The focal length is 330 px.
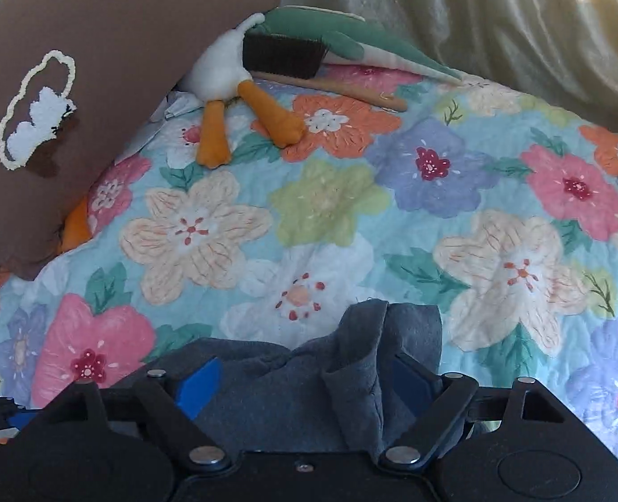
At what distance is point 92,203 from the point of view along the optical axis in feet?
1.305

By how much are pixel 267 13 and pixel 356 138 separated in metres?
0.335

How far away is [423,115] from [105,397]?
453 mm

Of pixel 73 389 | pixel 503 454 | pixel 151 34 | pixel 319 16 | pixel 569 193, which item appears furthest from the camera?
pixel 319 16

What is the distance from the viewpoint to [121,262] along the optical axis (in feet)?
1.076

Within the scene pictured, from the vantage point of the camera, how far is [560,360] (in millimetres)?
206

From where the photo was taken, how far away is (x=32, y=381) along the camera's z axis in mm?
251

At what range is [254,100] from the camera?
43.6 cm

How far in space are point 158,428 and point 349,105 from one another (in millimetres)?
460

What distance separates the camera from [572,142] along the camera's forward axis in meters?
0.356

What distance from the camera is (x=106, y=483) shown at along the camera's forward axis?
3.8cm

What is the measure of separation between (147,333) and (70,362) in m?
0.098

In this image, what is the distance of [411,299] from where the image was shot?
268mm

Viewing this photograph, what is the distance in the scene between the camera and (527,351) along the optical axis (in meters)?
0.212

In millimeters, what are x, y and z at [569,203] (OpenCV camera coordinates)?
(302, -64, 298)

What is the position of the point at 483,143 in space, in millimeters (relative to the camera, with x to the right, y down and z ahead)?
(221, -141, 368)

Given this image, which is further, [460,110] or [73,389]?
[460,110]

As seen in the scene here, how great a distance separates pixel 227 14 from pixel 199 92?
0.483ft

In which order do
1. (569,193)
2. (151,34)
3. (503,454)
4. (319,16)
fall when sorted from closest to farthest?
(503,454) < (569,193) < (151,34) < (319,16)

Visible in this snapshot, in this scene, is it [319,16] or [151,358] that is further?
[319,16]

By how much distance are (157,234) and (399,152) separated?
0.948 ft

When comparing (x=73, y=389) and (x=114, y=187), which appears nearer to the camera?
(x=73, y=389)

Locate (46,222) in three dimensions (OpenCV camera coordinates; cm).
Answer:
(-33.9, -4.7, 33.4)
